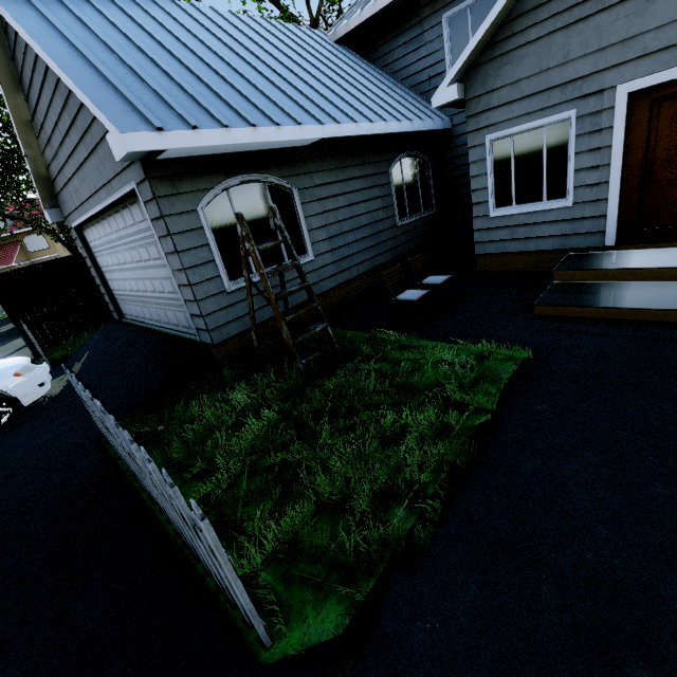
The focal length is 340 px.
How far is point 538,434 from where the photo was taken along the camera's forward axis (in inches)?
112

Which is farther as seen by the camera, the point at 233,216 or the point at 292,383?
the point at 233,216

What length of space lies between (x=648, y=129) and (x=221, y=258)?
6.50 metres

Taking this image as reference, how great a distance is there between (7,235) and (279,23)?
135ft

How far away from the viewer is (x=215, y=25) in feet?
23.2

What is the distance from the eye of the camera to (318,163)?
658 cm

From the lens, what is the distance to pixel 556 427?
2.86 meters

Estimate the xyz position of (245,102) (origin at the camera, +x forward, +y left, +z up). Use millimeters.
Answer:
(5430, 1485, 3792)

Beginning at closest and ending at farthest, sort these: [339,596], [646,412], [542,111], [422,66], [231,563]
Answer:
[231,563] < [339,596] < [646,412] < [542,111] < [422,66]

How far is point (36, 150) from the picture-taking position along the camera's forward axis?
740 cm

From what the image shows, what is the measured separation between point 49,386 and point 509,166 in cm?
931

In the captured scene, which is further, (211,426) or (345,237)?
(345,237)

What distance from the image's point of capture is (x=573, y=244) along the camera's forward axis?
19.2 ft

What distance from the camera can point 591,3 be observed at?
15.1ft

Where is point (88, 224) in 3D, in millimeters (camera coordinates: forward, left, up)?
(7832, 5788, 2631)

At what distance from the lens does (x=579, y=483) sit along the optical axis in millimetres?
2359

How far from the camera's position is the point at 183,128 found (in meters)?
4.36

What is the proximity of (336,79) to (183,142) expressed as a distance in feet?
16.2

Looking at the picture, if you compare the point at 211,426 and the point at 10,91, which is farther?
the point at 10,91

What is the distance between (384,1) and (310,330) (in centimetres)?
913

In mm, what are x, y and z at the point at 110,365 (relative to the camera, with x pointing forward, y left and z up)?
(6656, 4483, -530)

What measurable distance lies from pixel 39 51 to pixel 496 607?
7.51 m

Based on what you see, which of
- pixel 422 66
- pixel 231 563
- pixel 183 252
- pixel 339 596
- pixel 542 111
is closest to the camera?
pixel 231 563
